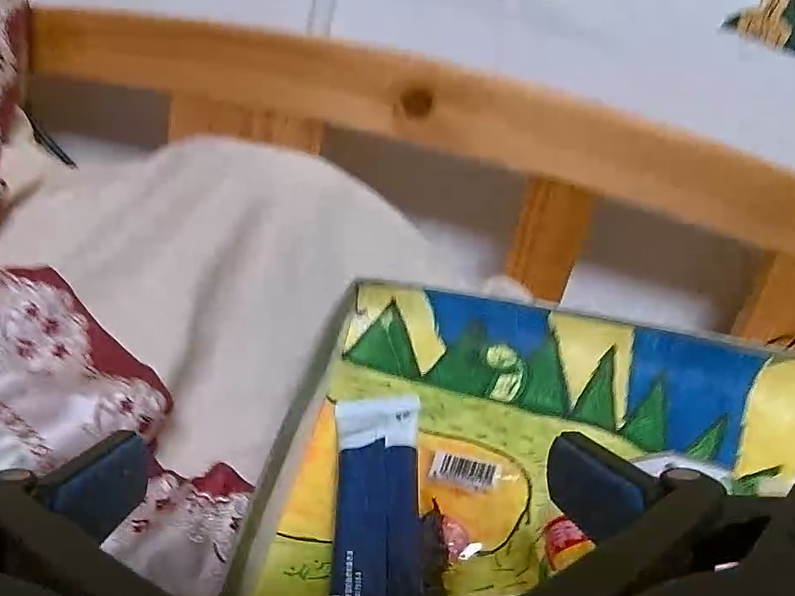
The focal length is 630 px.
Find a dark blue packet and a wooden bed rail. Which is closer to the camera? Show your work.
Dark blue packet: pixel (376, 511), depth ≈ 26.6 cm
Wooden bed rail: pixel (430, 104), depth ≈ 39.5 cm
Depths: 26.6 < 39.5
Closer to the camera: dark blue packet
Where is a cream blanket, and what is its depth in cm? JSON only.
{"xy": [218, 240], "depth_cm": 35.8}
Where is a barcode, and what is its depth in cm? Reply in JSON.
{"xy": [468, 473], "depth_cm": 29.4}
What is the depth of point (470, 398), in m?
0.345
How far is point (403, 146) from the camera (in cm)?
42.0
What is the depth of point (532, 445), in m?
0.320
